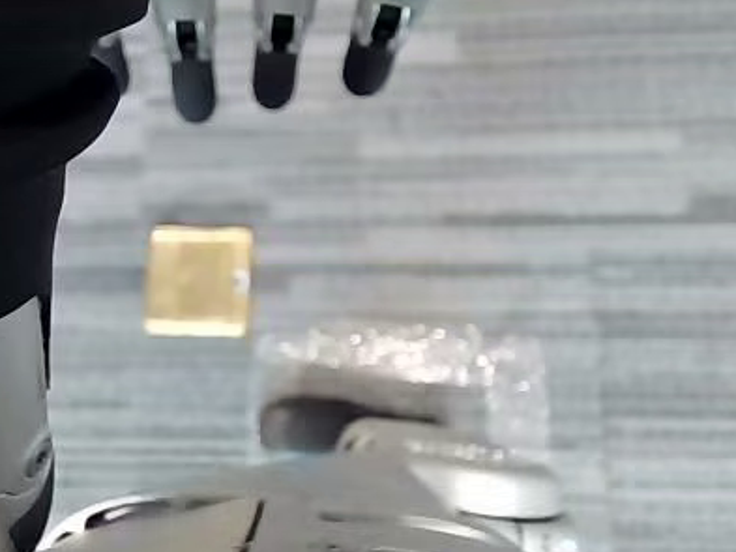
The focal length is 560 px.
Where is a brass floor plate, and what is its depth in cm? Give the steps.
Location: (199, 281)
Edge pixels: (197, 335), (200, 226)
Span in the image = √((200 − 197)² + (335 − 226)²) = 109 px
Real span ≈ 11.8 cm
Depth = focal length × real span ÷ span in the image = 560 × 11.8 ÷ 109 = 60.6 cm
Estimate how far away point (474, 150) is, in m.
0.62
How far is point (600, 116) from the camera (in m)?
0.63
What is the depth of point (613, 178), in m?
0.61
